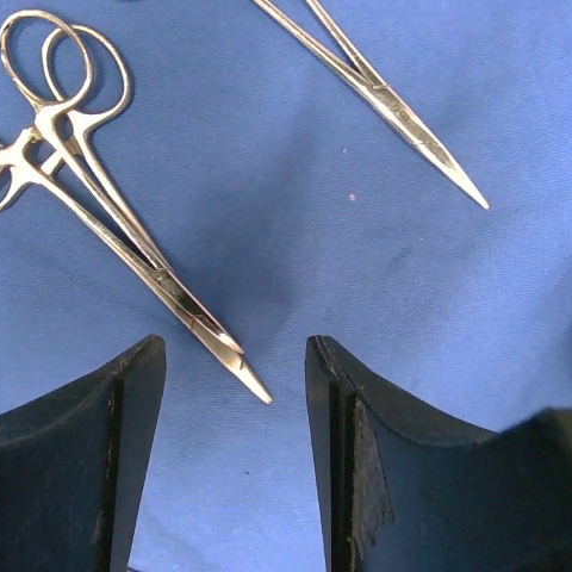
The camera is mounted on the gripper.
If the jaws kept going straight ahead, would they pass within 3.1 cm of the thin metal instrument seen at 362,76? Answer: no
